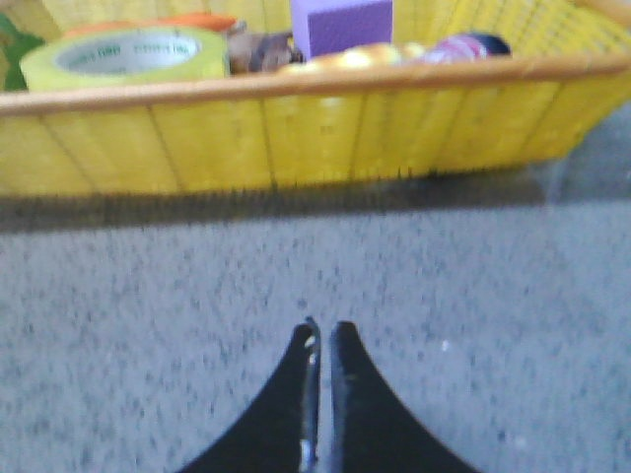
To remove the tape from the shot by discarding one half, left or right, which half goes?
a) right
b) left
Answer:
b)
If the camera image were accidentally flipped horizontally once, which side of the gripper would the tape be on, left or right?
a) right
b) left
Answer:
a)
